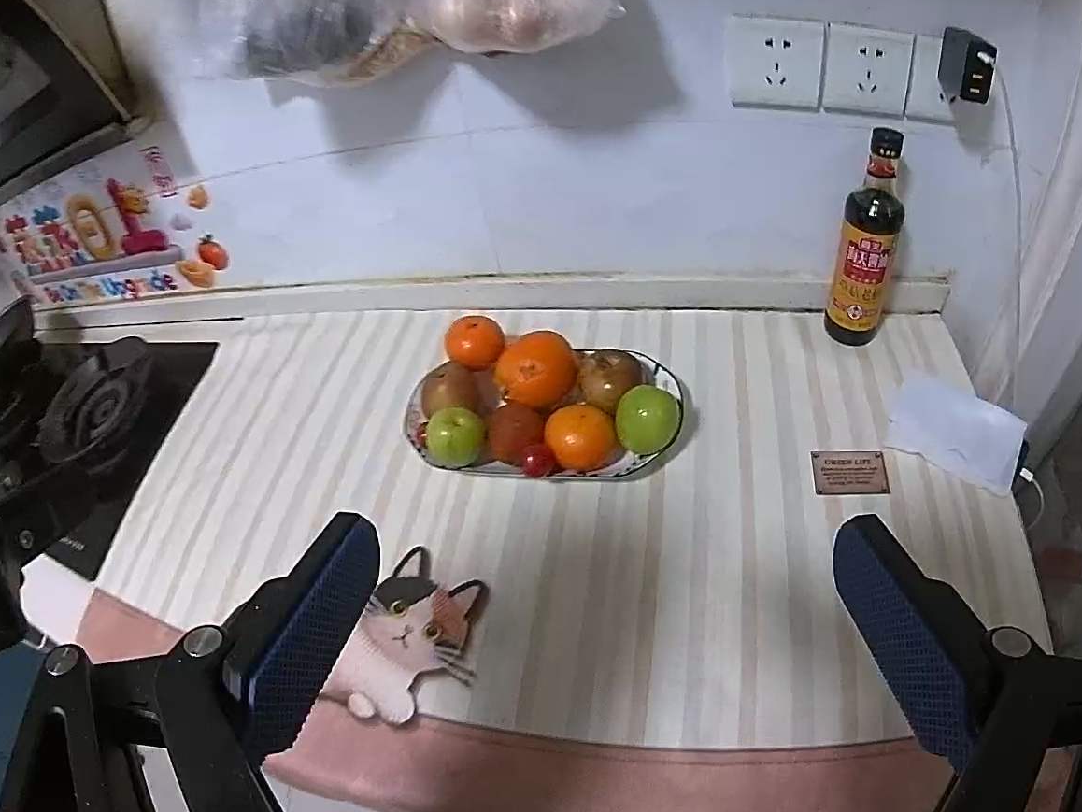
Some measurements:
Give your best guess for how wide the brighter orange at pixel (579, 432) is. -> 5.6 cm
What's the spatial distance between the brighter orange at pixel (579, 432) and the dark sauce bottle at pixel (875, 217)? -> 34.6 cm
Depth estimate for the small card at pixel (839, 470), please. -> 50.4 cm
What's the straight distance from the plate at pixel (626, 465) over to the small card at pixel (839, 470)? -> 20.0 cm
